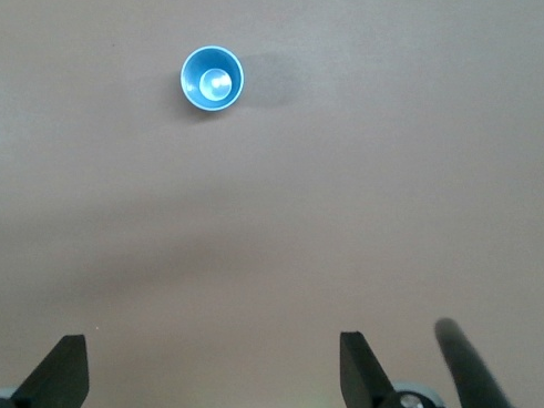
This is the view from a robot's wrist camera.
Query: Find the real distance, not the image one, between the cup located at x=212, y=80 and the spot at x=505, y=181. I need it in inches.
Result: 18.8
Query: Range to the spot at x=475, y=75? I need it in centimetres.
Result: 65.1
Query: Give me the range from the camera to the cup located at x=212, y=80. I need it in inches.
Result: 23.7
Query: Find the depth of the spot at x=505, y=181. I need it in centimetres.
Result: 68.7
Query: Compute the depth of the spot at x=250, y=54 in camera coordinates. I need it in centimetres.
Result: 62.3
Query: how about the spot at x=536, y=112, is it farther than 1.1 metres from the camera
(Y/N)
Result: N
